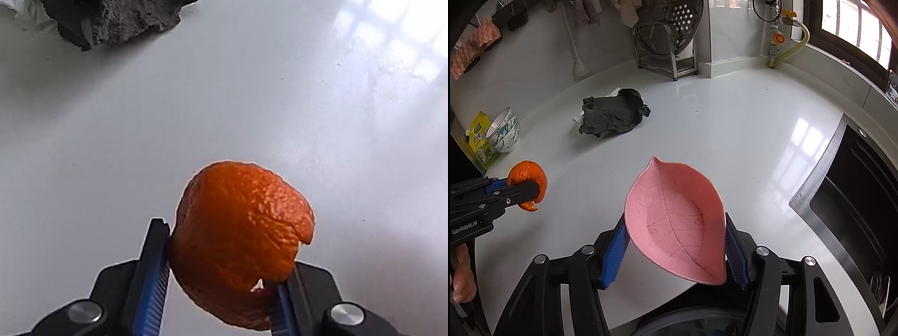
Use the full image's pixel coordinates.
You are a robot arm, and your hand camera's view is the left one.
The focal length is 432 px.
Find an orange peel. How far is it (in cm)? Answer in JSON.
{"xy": [241, 240], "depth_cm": 9.4}
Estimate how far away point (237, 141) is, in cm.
24.0
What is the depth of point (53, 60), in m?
0.250
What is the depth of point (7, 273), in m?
0.175
